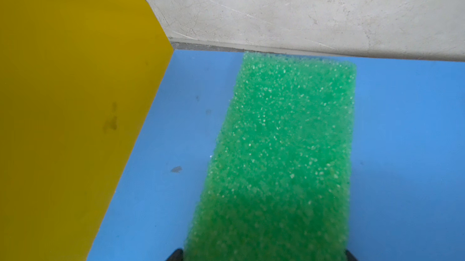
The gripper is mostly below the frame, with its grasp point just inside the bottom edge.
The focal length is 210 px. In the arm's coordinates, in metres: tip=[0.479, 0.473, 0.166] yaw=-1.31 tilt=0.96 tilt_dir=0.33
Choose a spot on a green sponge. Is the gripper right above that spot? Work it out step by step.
Green sponge: at (277, 177)
Where the gripper would land: (259, 258)
Error right in the image ~ 0.009 m
Error up in the image ~ 0.032 m
Image right, in the arm's axes = (cos(yaw), sin(yaw)) = (cos(-1.31), sin(-1.31)) = (0.258, -0.966)
Image up, in the arm's axes = (-sin(yaw), cos(yaw)) = (0.966, 0.258)
Move = error right * image right + error up * image up = 0.009 * (0.258, -0.966) + 0.032 * (0.966, 0.258) = (0.033, 0.000) m
Target = tip + move = (0.479, 0.473) + (0.033, 0.000) = (0.512, 0.473) m
Distance to move = sqrt(0.033**2 + 0.000**2) = 0.033 m
Lined up (within 0.02 m)? 0.033 >= 0.02, so no
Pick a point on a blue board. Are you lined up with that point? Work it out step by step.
Blue board: at (430, 177)
Where the gripper would land: (259, 258)
Error right in the image ~ 0.089 m
Error up in the image ~ 0.035 m
Image right, in the arm's axes = (cos(yaw), sin(yaw)) = (cos(-1.31), sin(-1.31)) = (0.258, -0.966)
Image up, in the arm's axes = (-sin(yaw), cos(yaw)) = (0.966, 0.258)
Move = error right * image right + error up * image up = 0.089 * (0.258, -0.966) + 0.035 * (0.966, 0.258) = (0.057, -0.077) m
Target = tip + move = (0.479, 0.473) + (0.057, -0.077) = (0.536, 0.396) m
Distance to move = sqrt(0.057**2 + (-0.077)**2) = 0.096 m
Lined up (within 0.02 m)? 0.096 >= 0.02, so no
